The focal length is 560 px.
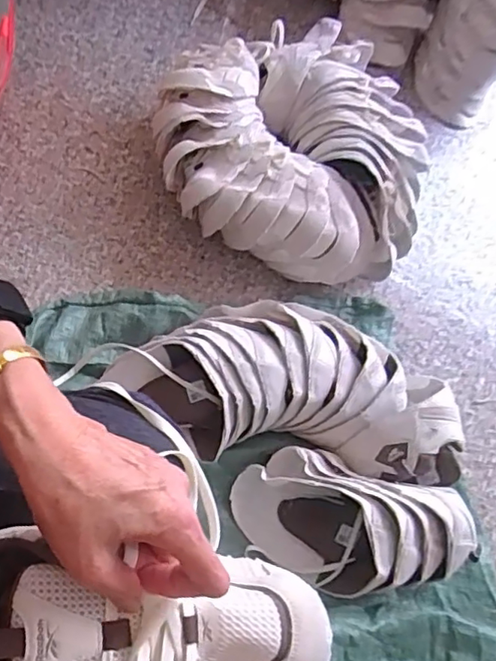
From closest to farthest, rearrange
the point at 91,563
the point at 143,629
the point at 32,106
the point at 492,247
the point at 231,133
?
the point at 91,563 → the point at 143,629 → the point at 231,133 → the point at 32,106 → the point at 492,247

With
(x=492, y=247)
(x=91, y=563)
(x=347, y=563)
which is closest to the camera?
(x=91, y=563)

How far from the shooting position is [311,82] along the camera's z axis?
0.89 metres

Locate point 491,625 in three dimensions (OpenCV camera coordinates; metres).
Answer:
(0.285, 0.371, 0.735)

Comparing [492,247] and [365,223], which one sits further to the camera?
[492,247]

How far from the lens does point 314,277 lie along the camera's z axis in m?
0.87

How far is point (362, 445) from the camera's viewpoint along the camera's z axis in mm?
741

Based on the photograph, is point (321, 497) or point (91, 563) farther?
point (321, 497)

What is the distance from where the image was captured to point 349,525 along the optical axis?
2.425 ft

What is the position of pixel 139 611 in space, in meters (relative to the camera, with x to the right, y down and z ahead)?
(-0.059, 0.156, 0.283)

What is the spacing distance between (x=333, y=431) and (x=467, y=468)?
0.732 feet

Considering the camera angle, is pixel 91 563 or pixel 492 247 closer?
pixel 91 563

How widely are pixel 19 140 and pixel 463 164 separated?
703 mm

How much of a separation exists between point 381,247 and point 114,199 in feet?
1.29

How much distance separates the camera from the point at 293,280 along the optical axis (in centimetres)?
89.4

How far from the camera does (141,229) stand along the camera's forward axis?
877mm

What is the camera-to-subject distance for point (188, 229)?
0.89 meters

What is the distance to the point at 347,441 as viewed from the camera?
0.75m

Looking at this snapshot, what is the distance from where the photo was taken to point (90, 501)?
23.2 centimetres

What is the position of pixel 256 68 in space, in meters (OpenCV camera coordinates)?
(-0.009, -0.355, 0.887)

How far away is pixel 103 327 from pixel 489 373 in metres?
0.56

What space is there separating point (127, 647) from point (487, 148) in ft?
3.34

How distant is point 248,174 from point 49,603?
650 mm
